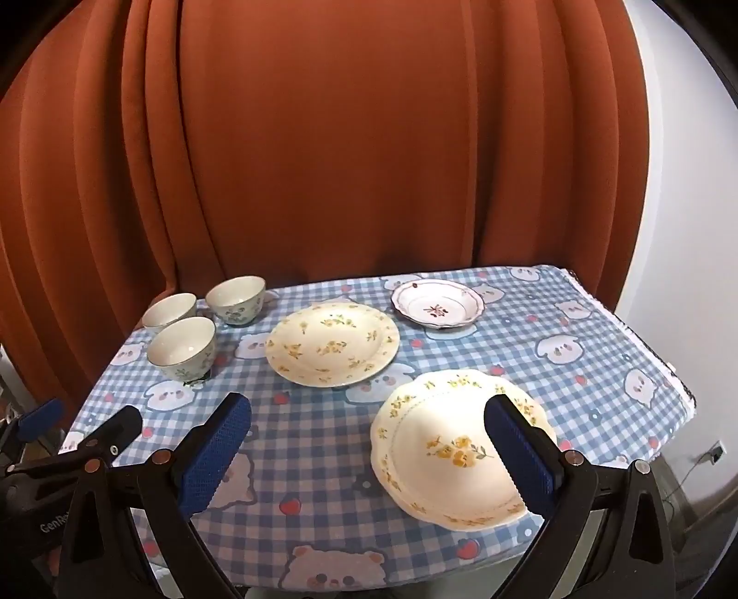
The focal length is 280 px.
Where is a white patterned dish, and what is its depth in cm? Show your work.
Location: (336, 344)
Edges: (266, 344), (398, 344)
Apparent size = 398 - 266 = 132 px
True size ~ 20.3 cm
Distance = focal length * true size / apparent size = 280 * 20.3 / 132 = 43.1 cm
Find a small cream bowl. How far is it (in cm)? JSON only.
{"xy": [178, 306], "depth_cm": 50.0}
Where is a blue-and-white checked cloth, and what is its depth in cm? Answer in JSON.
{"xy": [300, 514], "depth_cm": 23.3}
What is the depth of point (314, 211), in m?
0.565
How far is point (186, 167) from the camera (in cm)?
43.6
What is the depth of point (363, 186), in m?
0.550
